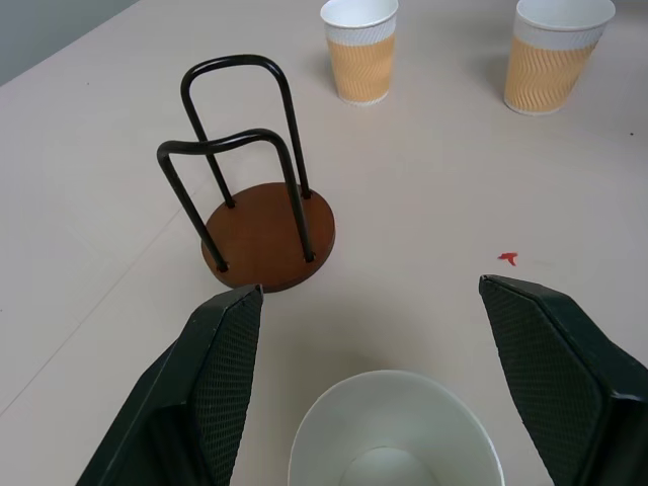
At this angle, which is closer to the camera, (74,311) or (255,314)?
(255,314)

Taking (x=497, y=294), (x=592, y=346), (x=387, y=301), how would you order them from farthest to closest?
(x=387, y=301) > (x=497, y=294) > (x=592, y=346)

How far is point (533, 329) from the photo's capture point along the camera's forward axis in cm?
7.7

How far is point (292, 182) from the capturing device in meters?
0.220

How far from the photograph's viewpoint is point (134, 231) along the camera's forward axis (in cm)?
33.3

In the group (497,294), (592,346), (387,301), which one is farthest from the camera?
(387,301)

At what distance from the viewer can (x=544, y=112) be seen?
1.181 ft

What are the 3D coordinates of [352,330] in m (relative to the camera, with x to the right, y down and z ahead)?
(0.018, 0.055, 0.257)

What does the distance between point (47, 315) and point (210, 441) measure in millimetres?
295

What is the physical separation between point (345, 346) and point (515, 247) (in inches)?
5.50

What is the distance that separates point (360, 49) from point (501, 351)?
0.328m

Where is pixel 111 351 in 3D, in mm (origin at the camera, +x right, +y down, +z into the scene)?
(-145, 74, 271)

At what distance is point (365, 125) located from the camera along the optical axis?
386 millimetres

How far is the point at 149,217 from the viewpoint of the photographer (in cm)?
34.0

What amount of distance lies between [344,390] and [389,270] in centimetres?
13.6

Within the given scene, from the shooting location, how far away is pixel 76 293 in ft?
0.995

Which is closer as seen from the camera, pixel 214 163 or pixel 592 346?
pixel 592 346

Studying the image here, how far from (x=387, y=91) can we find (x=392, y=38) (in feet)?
0.178

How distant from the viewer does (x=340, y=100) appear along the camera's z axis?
41.4cm

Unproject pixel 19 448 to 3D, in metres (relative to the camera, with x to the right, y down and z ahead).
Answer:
(-0.184, 0.123, 0.239)

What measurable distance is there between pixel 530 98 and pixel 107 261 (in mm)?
384

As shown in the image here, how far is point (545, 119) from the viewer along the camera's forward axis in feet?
1.177

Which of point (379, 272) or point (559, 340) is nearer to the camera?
point (559, 340)
